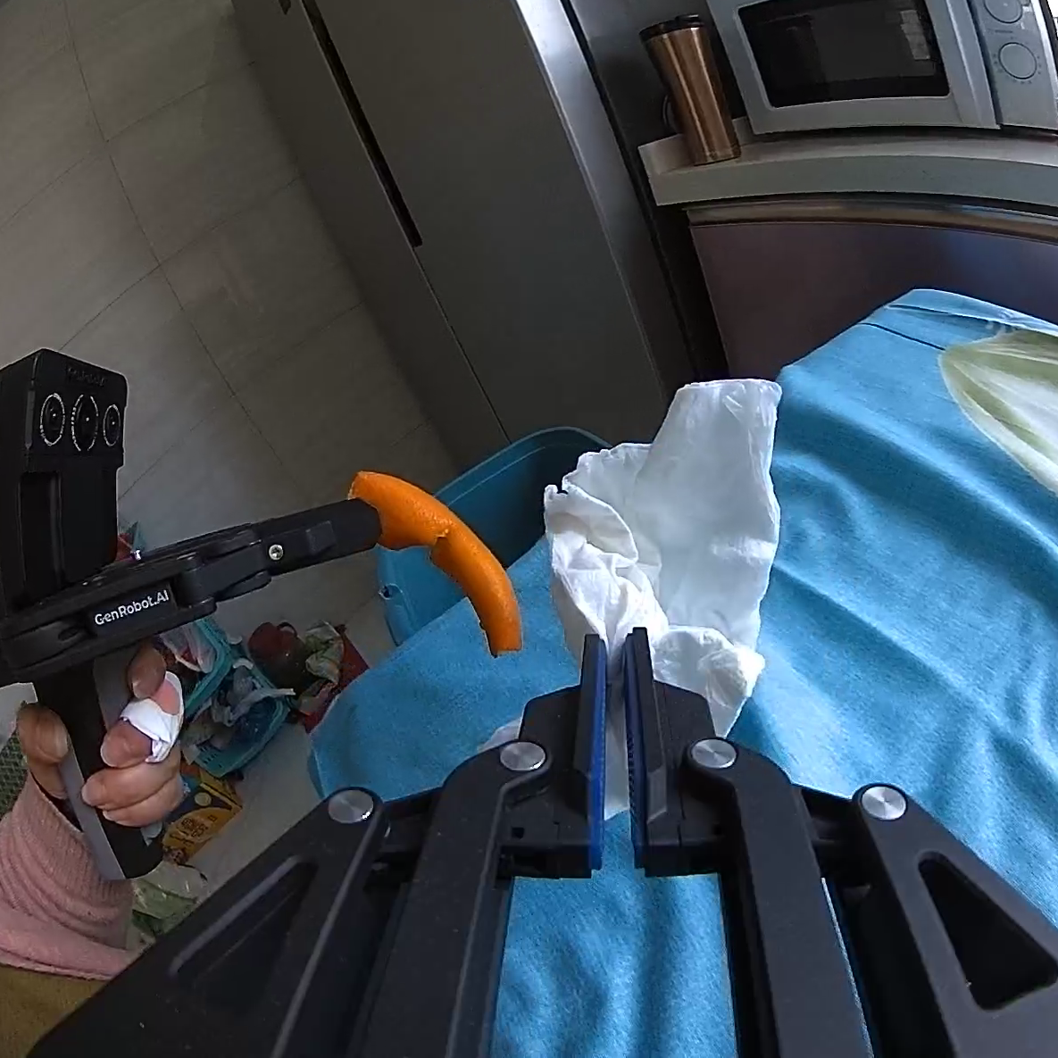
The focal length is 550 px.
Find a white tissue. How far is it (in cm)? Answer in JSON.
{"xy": [662, 536], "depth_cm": 13.5}
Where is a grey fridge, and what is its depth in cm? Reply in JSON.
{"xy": [459, 80], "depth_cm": 53.9}
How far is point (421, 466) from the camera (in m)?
1.501
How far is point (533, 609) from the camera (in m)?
0.229
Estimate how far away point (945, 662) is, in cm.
14.8
